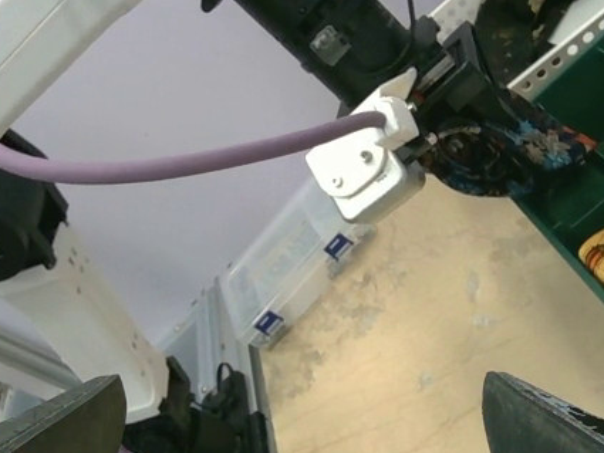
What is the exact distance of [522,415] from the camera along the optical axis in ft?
0.379

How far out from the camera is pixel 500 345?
49.1cm

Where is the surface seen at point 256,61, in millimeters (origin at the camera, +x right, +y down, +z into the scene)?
(-53, -194, 727)

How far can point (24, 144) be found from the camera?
459 mm

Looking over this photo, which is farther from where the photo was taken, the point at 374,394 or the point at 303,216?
the point at 303,216

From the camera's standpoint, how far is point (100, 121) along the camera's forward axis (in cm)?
74.0

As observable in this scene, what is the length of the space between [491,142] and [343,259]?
1.023 feet

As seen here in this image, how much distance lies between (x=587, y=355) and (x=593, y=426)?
14.64 inches

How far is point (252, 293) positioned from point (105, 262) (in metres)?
0.247

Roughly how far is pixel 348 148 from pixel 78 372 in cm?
34.5

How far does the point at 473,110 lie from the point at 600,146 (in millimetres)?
200

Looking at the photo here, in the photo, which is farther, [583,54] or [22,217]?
[583,54]

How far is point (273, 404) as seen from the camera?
668mm

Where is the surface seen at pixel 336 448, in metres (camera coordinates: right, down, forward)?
(0.032, 0.205, 0.566)

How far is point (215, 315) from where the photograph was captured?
85.3 centimetres

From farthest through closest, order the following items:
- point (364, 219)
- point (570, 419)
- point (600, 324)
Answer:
point (600, 324)
point (364, 219)
point (570, 419)

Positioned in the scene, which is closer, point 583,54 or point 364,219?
point 364,219

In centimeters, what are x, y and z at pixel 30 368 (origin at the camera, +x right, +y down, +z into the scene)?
(-40.8, 21.4, 92.5)

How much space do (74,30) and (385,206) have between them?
7.67 inches

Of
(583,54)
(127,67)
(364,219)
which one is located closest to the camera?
(364,219)

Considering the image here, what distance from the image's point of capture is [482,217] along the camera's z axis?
583 millimetres

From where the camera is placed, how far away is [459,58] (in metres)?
0.334

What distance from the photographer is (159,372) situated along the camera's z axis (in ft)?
1.869
